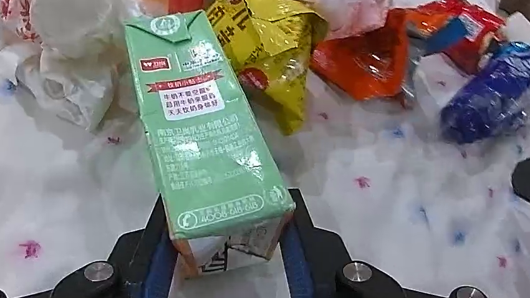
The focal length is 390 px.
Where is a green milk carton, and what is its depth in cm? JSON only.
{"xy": [194, 118], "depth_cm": 11.1}
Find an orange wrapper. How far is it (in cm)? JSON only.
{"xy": [363, 62], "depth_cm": 19.1}
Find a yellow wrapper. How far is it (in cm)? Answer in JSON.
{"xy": [269, 43], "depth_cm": 13.1}
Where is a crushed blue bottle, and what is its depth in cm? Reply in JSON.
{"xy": [500, 93], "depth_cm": 16.5}
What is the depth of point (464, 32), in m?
0.175
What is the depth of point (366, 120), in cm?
18.8
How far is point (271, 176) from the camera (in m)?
0.098
